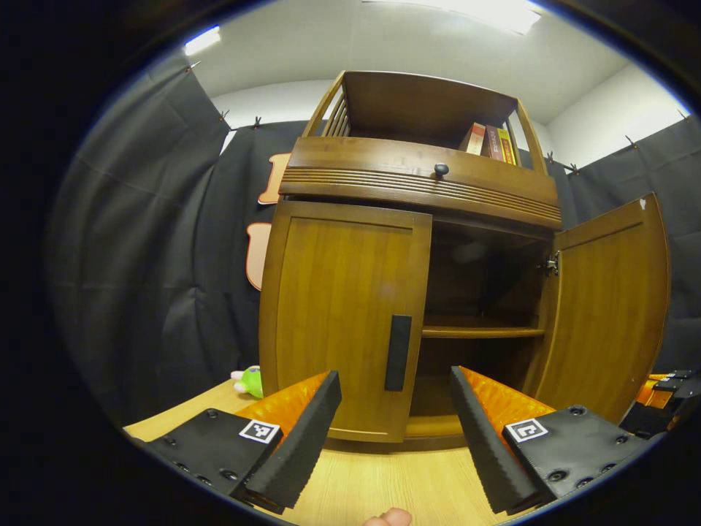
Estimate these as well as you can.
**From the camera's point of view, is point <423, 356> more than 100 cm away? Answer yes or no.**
No.

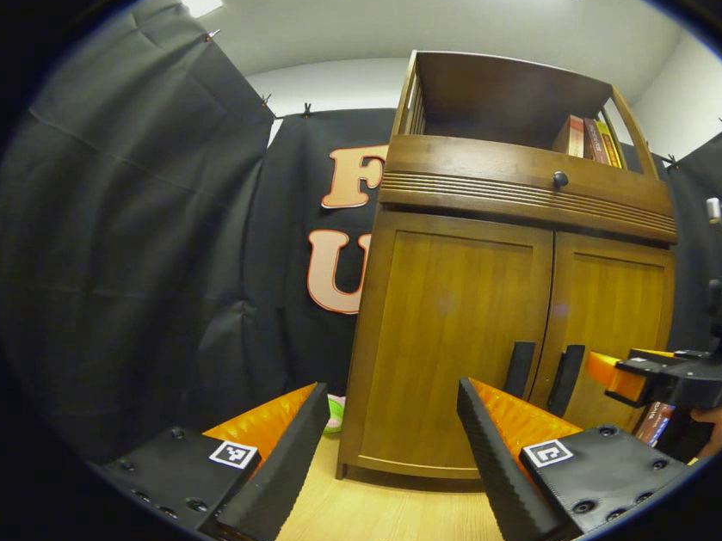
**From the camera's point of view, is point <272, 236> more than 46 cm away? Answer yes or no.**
Yes.

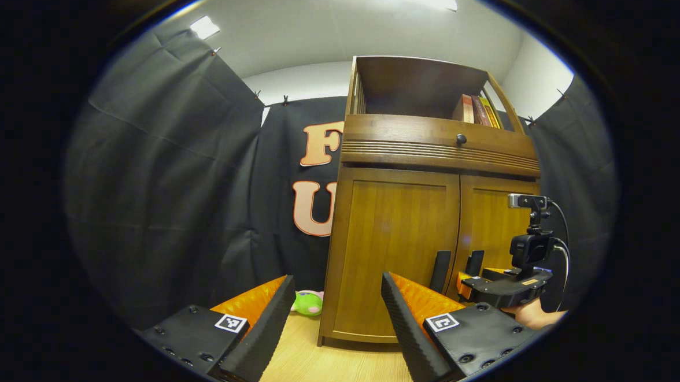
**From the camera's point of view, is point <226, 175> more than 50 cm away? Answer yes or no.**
Yes.

